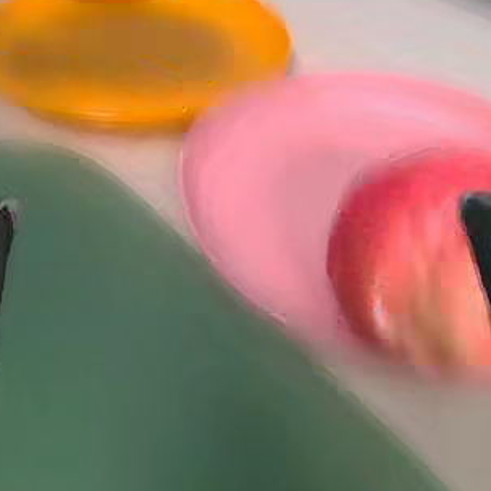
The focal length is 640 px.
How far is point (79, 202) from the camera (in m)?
0.29
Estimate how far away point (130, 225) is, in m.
0.28
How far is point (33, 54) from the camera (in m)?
0.41
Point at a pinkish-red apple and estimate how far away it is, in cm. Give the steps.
Position in the image: (399, 260)
Opposite edges: (401, 359), (456, 148)
Span in the image = √((456 - 401)² + (359 - 148)²) = 218 px
Physical span ≈ 7.7 cm
Distance = focal length · physical span / span in the image = 640 · 7.7 / 218 = 22.6 cm
